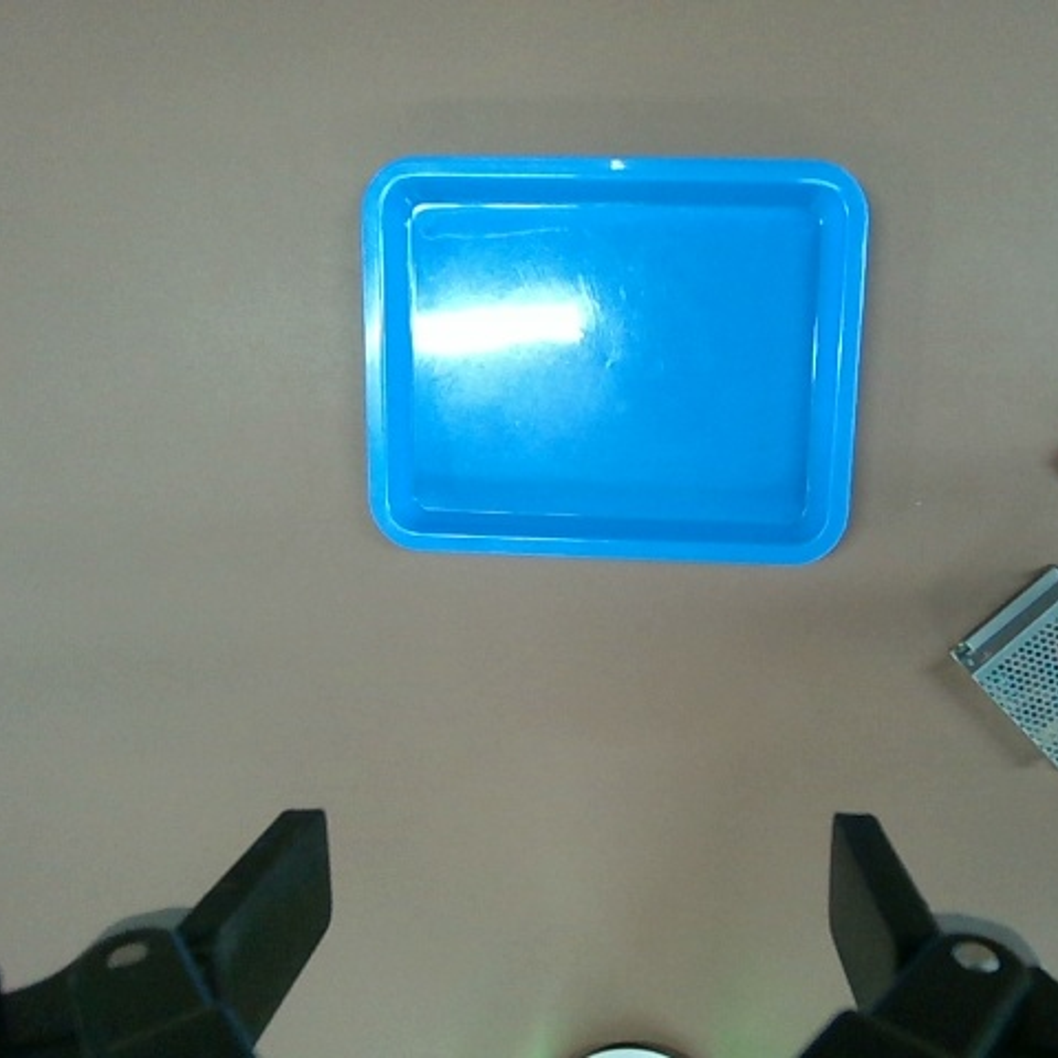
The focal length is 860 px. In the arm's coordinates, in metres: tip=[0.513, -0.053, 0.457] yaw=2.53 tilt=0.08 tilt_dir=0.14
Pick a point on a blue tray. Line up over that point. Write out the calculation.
Blue tray: pixel (611, 538)
Going straight down, the gripper lands at: (655, 536)
Offset right in the picture ~ -0.031 m
Offset up in the picture ~ -0.001 m
Picture right, in the arm's axes = (cos(yaw), sin(yaw)) = (cos(2.53), sin(2.53)) = (-0.819, 0.574)
Picture up, in the arm's axes = (-sin(yaw), cos(yaw)) = (-0.574, -0.819)
Move = offset right * picture right + offset up * picture up = -0.031 * (-0.819, 0.574) + (-0.001) * (-0.574, -0.819) = (0.026, -0.017) m
Target = tip + move = (0.513, -0.053) + (0.026, -0.017) = (0.539, -0.070) m
Length of the move = sqrt(0.026**2 + (-0.017)**2) = 0.031 m
Lined up before the move (within 0.02 m)? 0.031 >= 0.02, so no
